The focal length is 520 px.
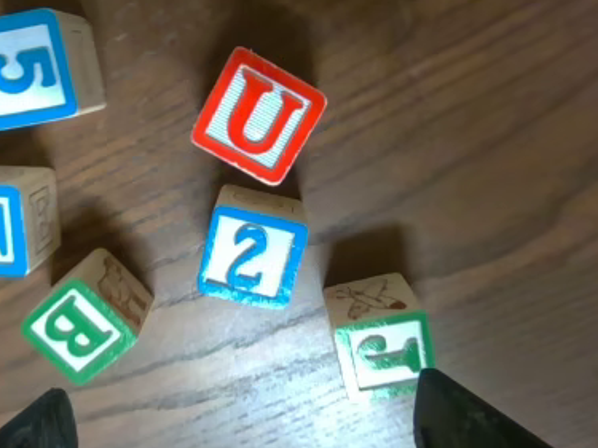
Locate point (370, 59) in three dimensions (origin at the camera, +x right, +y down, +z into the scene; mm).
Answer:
(23, -54, 176)

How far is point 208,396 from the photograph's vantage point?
8.18 inches

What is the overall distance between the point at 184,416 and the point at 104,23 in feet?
0.508

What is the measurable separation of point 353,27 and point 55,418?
145 millimetres

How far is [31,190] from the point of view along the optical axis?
0.156m

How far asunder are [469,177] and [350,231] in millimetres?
45

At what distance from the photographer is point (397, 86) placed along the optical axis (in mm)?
179

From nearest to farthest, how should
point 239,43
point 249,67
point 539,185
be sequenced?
point 249,67
point 239,43
point 539,185

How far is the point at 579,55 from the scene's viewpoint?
0.181 metres

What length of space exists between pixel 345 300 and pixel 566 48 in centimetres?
10.9

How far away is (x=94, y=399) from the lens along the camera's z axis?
8.07 inches

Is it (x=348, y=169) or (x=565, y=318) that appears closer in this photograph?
(x=348, y=169)

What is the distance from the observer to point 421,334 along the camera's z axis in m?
0.172

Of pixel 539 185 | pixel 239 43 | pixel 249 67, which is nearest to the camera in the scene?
pixel 249 67

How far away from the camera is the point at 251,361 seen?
0.205 meters

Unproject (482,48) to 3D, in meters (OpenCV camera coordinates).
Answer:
(0.059, -0.057, 0.178)

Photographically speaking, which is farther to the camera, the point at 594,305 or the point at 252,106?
the point at 594,305

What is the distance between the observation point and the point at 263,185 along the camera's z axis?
0.185 meters

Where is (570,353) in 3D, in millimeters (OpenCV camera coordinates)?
(103, 50, 213)

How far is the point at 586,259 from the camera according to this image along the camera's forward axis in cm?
20.2

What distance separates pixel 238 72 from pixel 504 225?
112 millimetres

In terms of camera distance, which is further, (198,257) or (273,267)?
(198,257)
